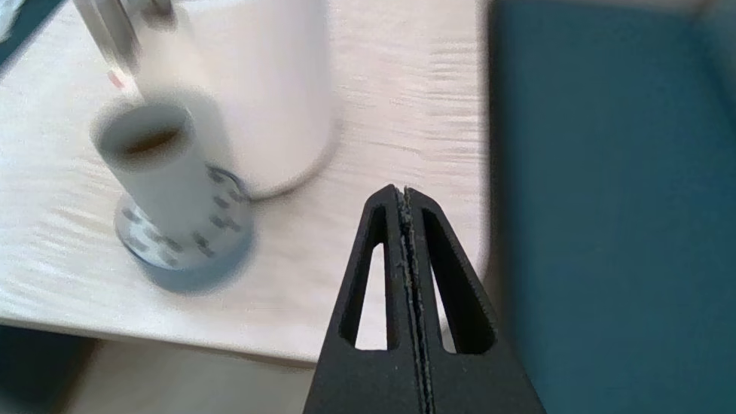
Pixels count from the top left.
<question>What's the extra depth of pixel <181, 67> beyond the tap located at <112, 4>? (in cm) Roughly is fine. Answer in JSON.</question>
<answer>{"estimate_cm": 6}</answer>
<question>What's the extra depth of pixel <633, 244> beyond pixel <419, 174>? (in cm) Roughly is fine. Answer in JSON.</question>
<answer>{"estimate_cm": 29}</answer>
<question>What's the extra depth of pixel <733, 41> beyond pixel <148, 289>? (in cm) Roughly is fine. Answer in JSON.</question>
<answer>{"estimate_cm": 68}</answer>
